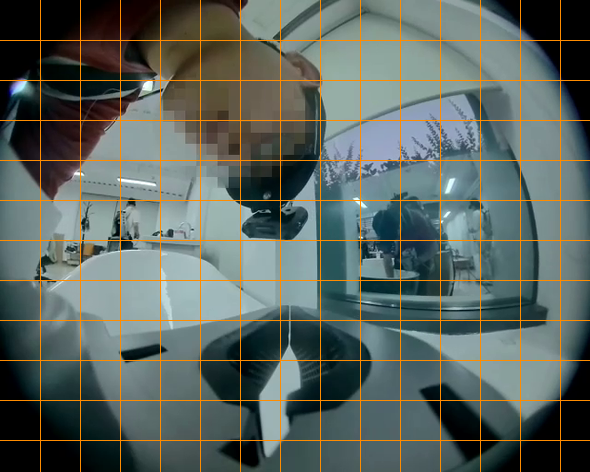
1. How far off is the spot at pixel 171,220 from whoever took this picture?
385.6 centimetres
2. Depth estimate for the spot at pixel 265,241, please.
41.5 centimetres
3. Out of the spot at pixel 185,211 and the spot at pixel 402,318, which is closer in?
the spot at pixel 402,318
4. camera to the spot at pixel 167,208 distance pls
378.9 centimetres
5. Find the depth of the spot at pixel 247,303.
38.0 centimetres
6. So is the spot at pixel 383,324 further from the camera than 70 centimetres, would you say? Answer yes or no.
no
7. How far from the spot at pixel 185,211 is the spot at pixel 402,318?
586.9 centimetres
